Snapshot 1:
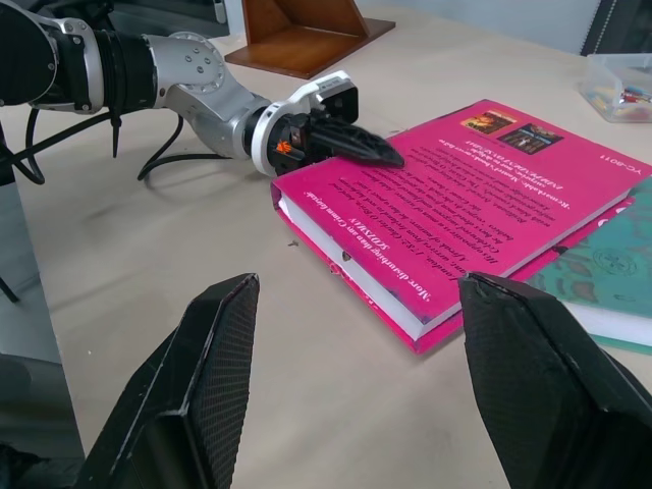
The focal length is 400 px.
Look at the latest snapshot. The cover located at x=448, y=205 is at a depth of 10.6 in.
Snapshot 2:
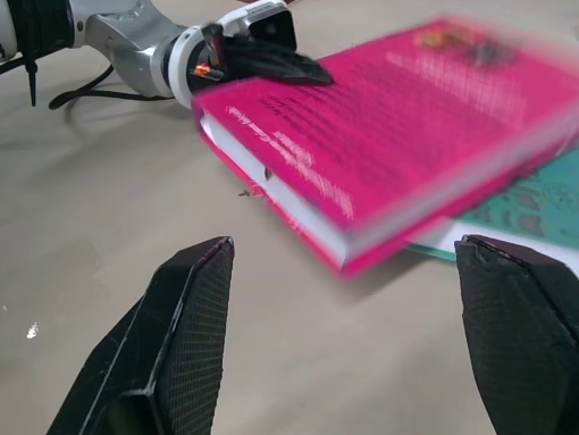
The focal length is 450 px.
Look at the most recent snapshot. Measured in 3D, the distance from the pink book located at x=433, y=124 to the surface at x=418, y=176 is 2.0 in.
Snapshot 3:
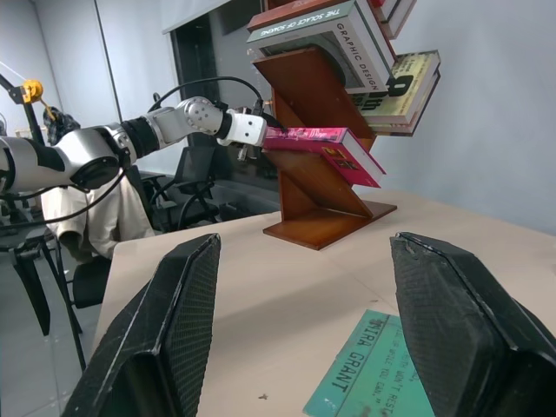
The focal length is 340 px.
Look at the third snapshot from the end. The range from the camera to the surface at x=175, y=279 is 12.2 in.
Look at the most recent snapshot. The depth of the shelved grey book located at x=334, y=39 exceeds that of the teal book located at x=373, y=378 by 9.1 in.
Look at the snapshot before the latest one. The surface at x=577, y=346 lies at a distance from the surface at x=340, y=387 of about 7.0 in.
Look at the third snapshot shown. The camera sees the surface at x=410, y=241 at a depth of 3.6 in.
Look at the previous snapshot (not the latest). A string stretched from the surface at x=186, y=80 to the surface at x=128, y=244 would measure 5.1 in.
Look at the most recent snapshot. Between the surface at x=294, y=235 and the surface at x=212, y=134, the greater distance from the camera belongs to the surface at x=294, y=235.
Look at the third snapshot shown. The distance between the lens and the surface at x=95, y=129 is 17.8 in.
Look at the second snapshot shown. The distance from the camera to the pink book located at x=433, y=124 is 10.4 in.
